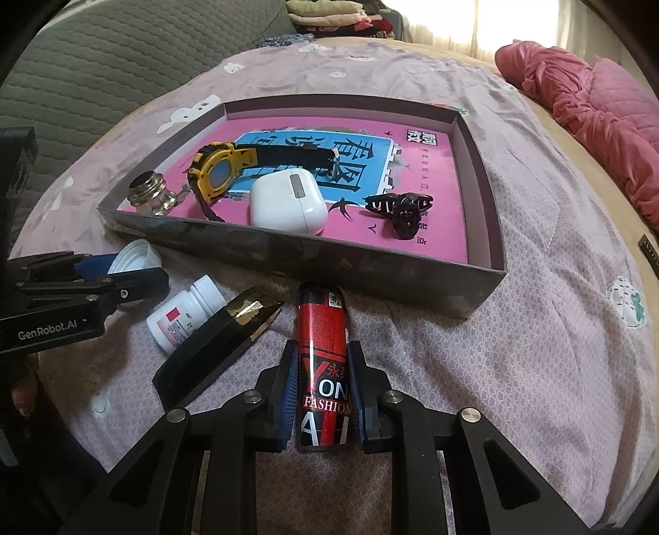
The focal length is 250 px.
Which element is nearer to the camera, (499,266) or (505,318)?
(499,266)

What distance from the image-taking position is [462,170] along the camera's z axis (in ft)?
0.56

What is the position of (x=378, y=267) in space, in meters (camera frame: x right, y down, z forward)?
(0.023, -0.006, 0.109)

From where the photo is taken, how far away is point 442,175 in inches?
6.88

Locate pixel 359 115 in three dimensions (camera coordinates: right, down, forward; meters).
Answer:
(0.039, -0.190, 0.245)

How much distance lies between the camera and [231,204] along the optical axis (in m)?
0.17

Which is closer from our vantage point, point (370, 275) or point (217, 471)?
point (217, 471)

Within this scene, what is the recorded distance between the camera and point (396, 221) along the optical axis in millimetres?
138

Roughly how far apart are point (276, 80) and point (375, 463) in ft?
1.91

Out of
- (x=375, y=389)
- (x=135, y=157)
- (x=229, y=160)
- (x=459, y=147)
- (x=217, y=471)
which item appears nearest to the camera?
(x=217, y=471)

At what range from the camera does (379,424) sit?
0.07 m

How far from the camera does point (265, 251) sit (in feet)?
0.41

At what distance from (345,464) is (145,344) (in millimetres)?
132

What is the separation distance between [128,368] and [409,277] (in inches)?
6.54

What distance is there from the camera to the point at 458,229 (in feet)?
0.46

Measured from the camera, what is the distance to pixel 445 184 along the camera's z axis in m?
0.17

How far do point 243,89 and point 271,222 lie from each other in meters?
0.45

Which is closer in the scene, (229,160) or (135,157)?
(229,160)

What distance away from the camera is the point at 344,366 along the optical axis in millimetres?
111

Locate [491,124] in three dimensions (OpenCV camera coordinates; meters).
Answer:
(0.236, -0.224, 0.252)

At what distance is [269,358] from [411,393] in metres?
0.07

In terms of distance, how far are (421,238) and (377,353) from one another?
7.1 cm

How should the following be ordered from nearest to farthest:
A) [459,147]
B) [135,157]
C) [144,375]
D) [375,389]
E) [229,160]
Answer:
[375,389] → [144,375] → [229,160] → [459,147] → [135,157]
